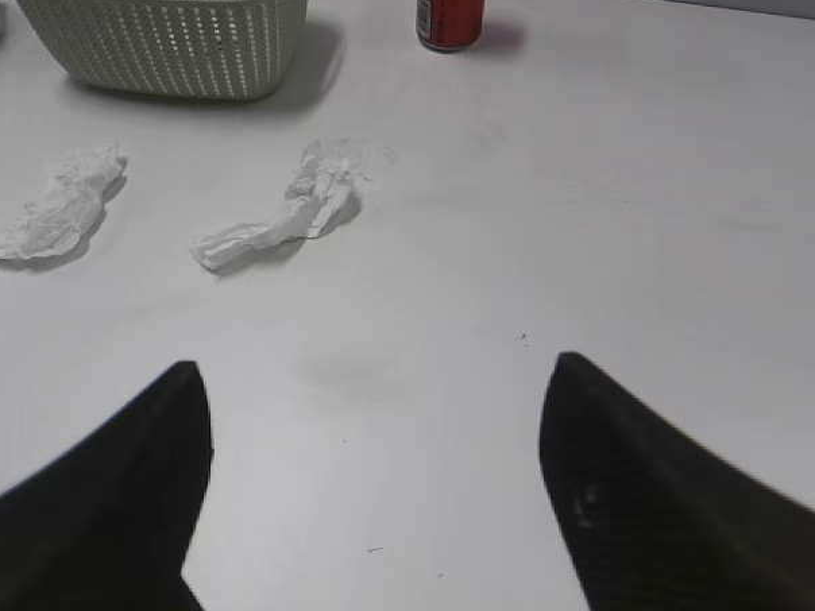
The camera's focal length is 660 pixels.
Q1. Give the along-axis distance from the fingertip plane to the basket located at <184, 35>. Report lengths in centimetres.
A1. Around 39.5 centimetres.

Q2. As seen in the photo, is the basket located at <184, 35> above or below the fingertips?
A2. Above.

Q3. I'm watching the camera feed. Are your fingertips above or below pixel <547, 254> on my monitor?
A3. Below.

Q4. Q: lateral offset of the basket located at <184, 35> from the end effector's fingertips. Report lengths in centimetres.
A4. Left by 12.9 centimetres.

